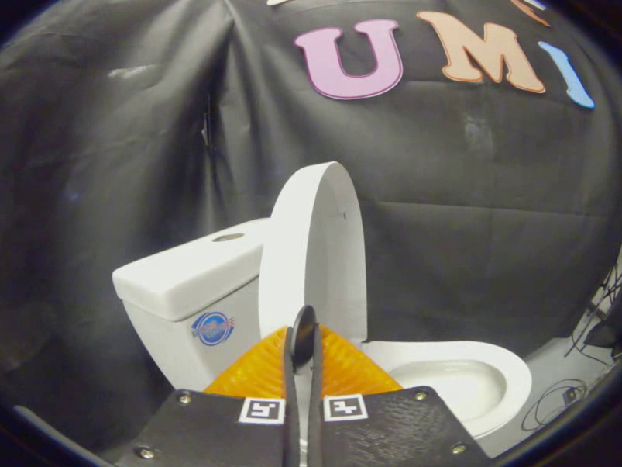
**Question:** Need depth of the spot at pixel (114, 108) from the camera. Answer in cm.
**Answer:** 36.4 cm

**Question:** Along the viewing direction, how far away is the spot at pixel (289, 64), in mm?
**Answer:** 659 mm

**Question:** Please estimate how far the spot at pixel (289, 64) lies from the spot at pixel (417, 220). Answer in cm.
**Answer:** 69.4 cm

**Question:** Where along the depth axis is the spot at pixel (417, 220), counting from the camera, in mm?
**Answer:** 639 mm

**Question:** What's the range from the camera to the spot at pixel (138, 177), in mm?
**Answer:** 441 mm

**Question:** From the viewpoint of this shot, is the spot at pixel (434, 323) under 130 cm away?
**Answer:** yes

